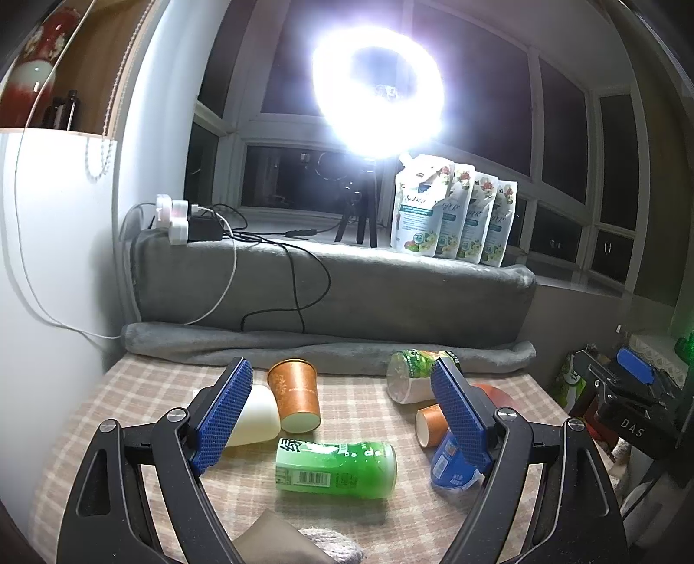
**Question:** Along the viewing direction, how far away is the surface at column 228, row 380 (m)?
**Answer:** 0.094 metres

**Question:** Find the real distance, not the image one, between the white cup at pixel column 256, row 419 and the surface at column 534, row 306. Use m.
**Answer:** 0.608 metres

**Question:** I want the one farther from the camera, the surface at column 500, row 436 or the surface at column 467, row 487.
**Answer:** the surface at column 467, row 487

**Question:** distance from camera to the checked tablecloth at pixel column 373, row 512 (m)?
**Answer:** 0.204 metres

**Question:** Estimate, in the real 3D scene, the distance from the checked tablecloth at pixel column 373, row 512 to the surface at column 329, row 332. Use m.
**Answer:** 0.310 metres

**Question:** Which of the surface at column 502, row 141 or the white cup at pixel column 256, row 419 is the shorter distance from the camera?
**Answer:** the white cup at pixel column 256, row 419

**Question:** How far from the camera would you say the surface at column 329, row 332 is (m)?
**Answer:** 0.466 metres

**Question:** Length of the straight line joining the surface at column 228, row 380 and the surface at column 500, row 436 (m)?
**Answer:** 0.100 metres

